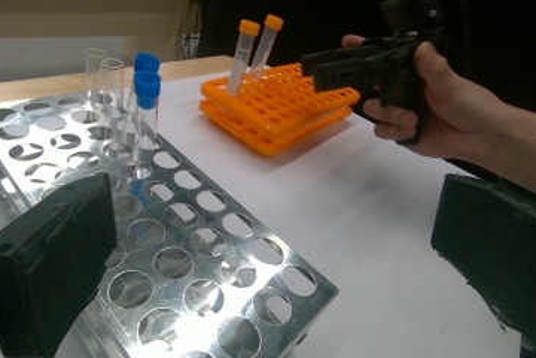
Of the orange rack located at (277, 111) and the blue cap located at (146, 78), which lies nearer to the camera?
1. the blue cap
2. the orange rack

1

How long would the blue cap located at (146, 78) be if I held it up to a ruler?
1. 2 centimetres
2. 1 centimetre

1

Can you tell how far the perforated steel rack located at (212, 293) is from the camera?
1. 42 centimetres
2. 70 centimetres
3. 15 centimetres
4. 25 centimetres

3

